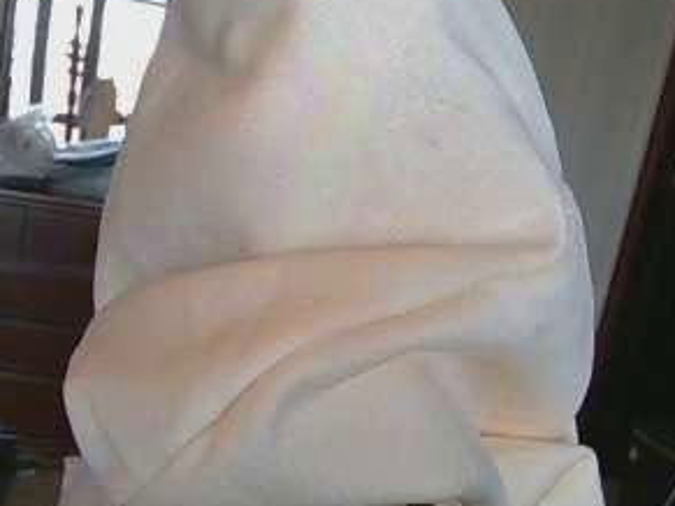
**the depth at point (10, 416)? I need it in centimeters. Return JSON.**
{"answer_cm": 289.7}

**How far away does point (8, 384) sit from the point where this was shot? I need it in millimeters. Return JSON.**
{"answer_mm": 2876}

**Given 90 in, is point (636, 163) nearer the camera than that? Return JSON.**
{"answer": false}

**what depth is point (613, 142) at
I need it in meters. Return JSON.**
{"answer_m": 3.802}

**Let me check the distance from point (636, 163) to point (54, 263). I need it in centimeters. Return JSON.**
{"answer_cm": 237.1}

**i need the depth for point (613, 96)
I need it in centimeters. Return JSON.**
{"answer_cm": 376.4}

